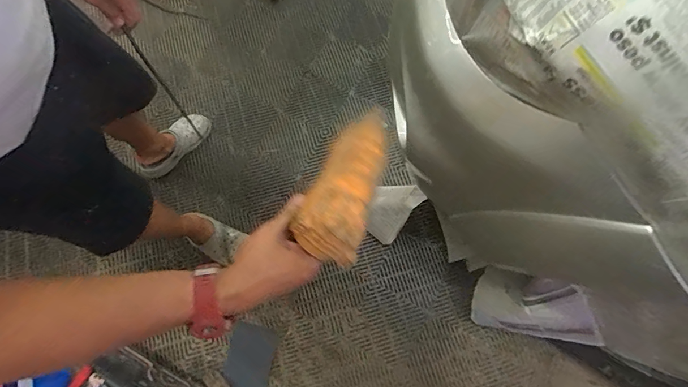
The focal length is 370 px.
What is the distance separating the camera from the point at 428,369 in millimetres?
1156

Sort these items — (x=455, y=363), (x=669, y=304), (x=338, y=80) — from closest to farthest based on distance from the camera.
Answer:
(x=669, y=304) → (x=455, y=363) → (x=338, y=80)

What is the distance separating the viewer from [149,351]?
1.086 meters

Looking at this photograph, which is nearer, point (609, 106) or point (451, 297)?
point (609, 106)

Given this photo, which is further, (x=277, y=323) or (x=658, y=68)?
(x=277, y=323)

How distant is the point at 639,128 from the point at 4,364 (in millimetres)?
629

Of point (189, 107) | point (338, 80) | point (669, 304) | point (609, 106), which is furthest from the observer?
point (338, 80)

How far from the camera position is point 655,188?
412 millimetres

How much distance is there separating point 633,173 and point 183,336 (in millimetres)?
1206

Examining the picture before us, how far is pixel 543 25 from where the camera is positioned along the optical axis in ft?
1.205

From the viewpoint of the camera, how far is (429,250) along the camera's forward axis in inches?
49.35

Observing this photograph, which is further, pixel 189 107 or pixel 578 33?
pixel 189 107

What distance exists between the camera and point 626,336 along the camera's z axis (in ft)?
2.688

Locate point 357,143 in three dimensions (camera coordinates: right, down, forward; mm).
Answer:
(15, -58, 433)

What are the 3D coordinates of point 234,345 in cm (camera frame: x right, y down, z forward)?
(-34.5, 48.1, 117.9)

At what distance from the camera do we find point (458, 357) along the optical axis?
1.163 metres

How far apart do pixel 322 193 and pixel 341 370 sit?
0.946 metres

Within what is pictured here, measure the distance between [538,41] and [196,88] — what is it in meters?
1.443

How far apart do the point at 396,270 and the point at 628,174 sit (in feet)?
2.905

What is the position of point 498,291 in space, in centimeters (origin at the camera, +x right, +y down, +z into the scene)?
(41.2, 26.0, 99.6)

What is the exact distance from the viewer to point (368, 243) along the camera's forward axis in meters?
1.254

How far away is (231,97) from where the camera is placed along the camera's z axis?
1.566 metres

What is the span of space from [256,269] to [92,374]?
2.513 feet
